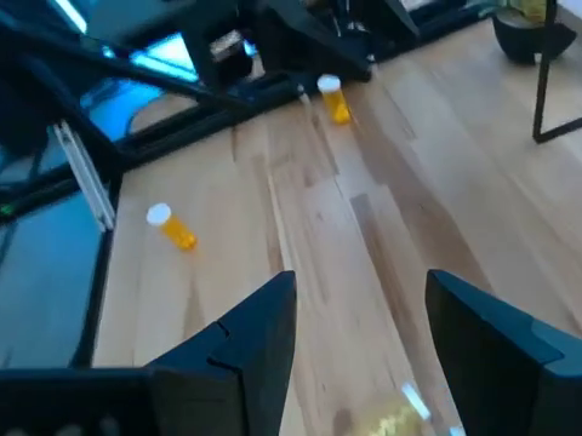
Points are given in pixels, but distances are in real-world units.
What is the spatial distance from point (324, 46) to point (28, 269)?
0.531 m

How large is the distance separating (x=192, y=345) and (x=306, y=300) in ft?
1.051

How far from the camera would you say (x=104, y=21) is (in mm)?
906

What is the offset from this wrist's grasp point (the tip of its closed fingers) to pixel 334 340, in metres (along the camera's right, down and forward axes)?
(0.017, 0.090, 0.238)

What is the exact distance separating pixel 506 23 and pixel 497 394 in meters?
0.478

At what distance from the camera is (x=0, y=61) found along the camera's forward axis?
492mm

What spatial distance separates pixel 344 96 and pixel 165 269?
1.075 feet

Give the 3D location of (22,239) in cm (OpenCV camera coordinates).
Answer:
(-40.3, 3.2, 63.3)

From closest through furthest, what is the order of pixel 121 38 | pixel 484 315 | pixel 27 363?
pixel 484 315
pixel 27 363
pixel 121 38

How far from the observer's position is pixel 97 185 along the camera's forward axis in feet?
1.873

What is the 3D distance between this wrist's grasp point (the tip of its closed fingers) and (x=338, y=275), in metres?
0.278

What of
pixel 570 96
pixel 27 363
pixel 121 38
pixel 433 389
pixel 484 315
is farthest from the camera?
pixel 121 38

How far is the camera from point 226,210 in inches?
19.68

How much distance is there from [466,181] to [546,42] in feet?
0.459

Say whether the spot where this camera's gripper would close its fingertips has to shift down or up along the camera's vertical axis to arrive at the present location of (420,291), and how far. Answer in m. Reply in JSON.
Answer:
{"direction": "down", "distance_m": 0.047}

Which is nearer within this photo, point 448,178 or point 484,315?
point 484,315

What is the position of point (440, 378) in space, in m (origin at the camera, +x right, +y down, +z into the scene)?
(0.117, 0.125, 0.294)

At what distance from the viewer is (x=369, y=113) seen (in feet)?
1.659

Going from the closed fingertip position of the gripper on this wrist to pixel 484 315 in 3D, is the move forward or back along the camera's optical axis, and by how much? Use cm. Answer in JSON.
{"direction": "back", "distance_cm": 3.5}

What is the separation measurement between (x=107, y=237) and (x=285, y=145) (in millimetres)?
272

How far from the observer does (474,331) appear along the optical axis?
75mm

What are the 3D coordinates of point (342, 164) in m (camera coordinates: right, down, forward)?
(0.063, -0.065, 0.471)

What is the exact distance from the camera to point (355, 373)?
32.2cm

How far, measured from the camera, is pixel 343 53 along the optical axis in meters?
0.269

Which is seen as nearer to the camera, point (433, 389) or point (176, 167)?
point (433, 389)

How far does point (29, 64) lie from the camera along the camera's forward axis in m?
0.501
